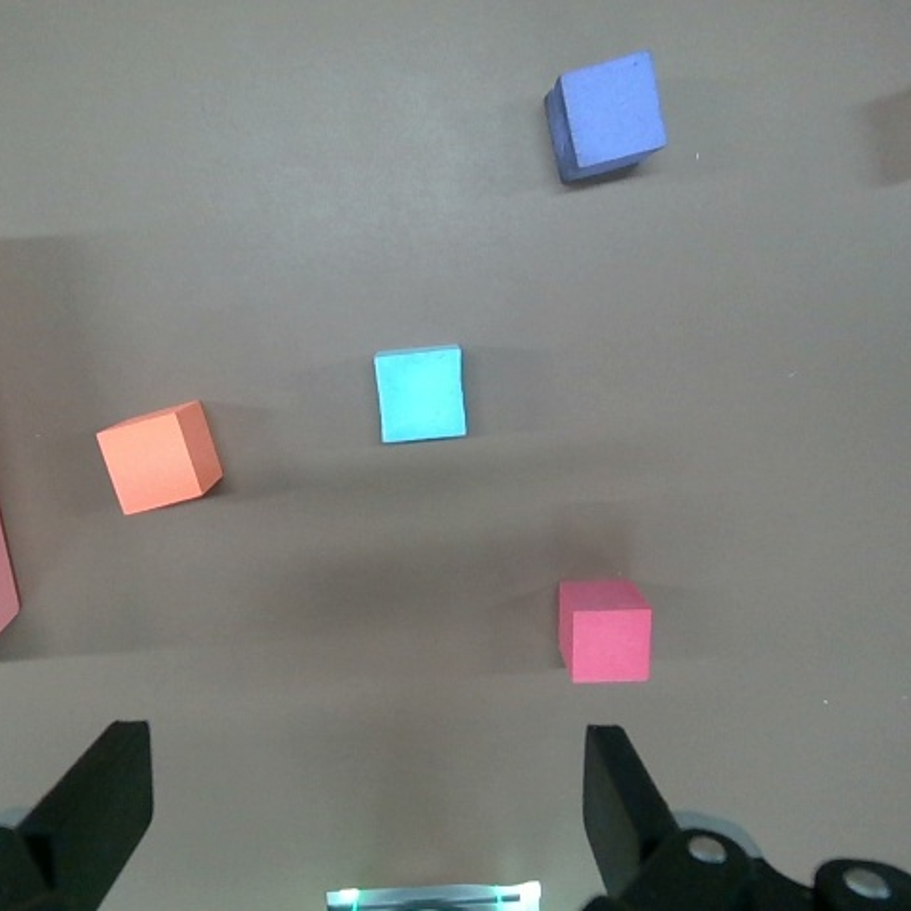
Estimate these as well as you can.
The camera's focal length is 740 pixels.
Viewing this photo on a small screen that starts at the top and scrolls down, which of the blue block at (x=604, y=105) or the orange cube at (x=160, y=456) comes into view last?
Answer: the orange cube
Splitting the image down the middle, would the right piece hold less or more of the orange cube at (x=160, y=456) than the left piece?
Answer: less
Measuring horizontal pixel position from the image's left edge, is the blue block at (x=604, y=105) nearer to that edge than the orange cube at (x=160, y=456)?
Answer: no
